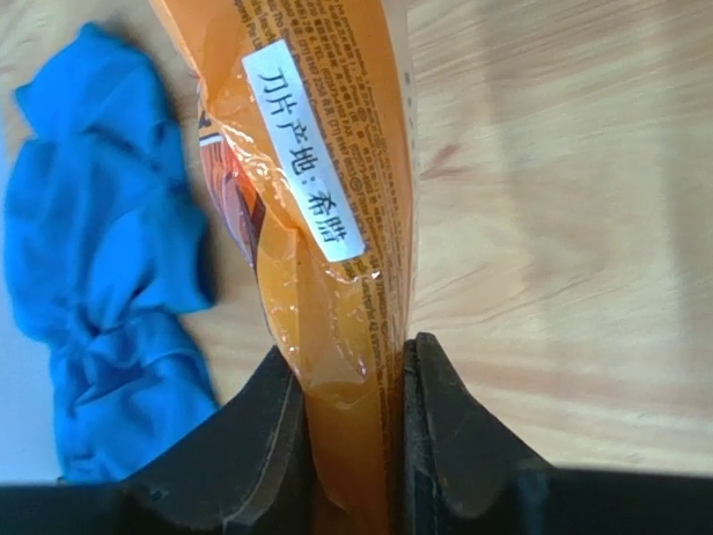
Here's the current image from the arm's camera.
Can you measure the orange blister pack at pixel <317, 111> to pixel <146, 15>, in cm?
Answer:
36.7 centimetres
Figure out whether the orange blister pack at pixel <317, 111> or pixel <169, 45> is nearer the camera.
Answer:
the orange blister pack at pixel <317, 111>
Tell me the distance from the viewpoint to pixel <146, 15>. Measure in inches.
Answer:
16.9 inches
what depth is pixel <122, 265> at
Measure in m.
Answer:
0.448 metres
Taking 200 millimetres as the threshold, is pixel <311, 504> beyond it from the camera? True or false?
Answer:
false
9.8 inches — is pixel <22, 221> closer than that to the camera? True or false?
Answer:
false
